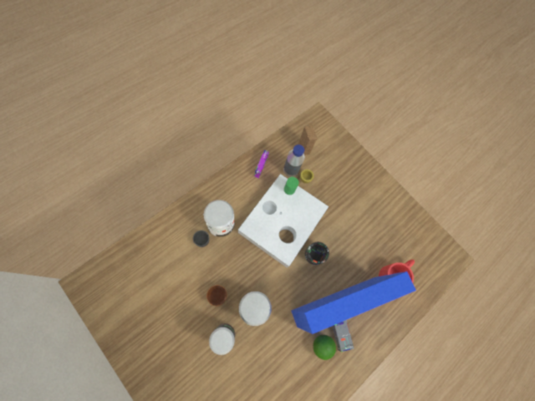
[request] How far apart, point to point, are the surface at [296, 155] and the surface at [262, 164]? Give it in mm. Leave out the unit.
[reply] 119
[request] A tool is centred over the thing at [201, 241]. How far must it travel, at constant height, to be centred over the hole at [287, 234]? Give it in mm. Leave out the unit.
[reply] 232
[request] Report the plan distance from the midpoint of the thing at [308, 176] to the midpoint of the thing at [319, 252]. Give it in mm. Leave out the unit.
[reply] 232
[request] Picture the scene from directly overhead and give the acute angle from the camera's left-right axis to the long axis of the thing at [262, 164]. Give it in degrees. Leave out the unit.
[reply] 69
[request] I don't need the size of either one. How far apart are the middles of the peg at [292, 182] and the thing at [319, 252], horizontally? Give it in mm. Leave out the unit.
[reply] 192
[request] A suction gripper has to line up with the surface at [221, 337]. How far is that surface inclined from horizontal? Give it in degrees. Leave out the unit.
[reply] 0
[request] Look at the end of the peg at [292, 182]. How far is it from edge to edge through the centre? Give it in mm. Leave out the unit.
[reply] 33
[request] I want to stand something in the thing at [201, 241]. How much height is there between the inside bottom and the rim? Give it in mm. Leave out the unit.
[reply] 20
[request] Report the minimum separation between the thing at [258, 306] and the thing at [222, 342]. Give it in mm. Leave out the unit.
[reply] 32
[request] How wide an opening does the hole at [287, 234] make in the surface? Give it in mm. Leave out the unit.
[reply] 49
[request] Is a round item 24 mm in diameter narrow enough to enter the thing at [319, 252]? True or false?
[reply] True
